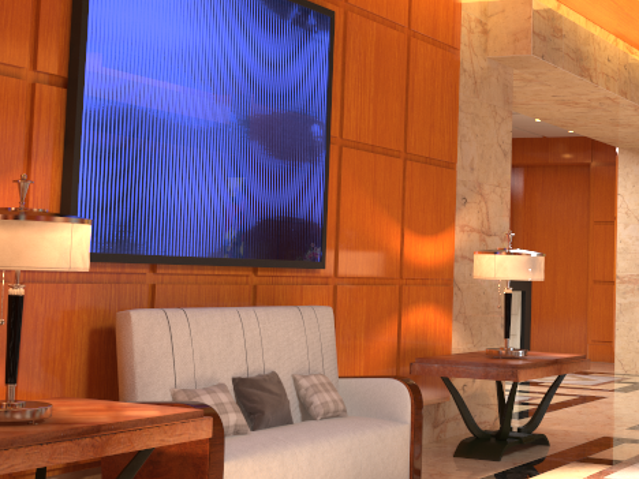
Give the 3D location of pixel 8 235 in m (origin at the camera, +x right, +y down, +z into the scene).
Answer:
(-0.96, -0.02, 3.90)

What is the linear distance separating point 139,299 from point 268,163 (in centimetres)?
112

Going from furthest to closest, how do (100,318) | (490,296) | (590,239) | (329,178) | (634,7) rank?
1. (590,239)
2. (634,7)
3. (490,296)
4. (329,178)
5. (100,318)

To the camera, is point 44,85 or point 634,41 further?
point 634,41

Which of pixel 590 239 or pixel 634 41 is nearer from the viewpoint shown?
pixel 634 41

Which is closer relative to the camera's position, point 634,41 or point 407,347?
point 407,347

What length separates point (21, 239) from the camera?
391 cm

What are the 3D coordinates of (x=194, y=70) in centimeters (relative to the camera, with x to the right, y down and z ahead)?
(-58, -80, 574)

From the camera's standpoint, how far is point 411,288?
7.78 metres

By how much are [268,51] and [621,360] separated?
370 inches

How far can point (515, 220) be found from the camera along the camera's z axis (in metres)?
17.1

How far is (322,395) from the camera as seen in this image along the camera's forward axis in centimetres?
598

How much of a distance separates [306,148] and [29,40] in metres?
1.98

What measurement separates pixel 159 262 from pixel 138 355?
559 millimetres

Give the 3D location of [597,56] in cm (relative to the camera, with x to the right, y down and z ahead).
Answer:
(232, -153, 991)

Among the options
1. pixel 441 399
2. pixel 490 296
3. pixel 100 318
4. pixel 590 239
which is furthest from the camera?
pixel 590 239

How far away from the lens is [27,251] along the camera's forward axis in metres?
3.91

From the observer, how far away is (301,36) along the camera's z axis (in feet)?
21.4

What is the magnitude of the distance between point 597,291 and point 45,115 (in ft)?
39.5

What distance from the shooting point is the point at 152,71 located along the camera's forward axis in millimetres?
5489

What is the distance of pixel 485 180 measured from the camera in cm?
885

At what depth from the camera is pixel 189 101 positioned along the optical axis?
5.72 meters

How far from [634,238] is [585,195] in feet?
7.14
